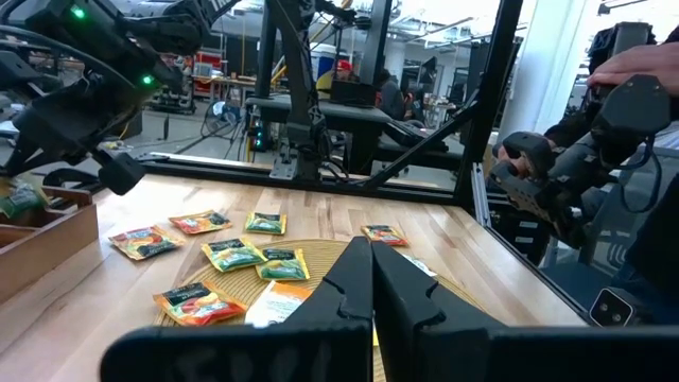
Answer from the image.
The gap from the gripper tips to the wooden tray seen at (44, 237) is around 43.8 centimetres.
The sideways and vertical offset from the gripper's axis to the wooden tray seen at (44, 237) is 34.5 centimetres to the left and 11.9 centimetres down.
